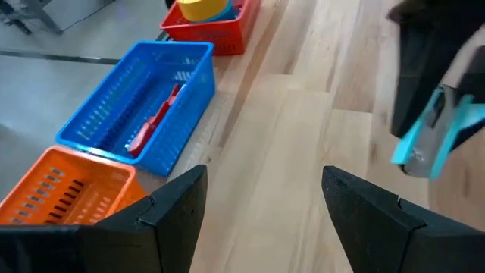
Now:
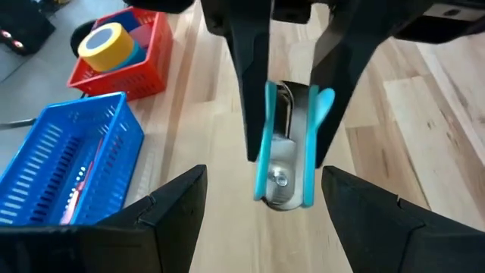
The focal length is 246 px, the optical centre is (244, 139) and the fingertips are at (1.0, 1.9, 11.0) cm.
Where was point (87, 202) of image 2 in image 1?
[157, 139]
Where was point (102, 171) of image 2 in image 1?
[174, 116]
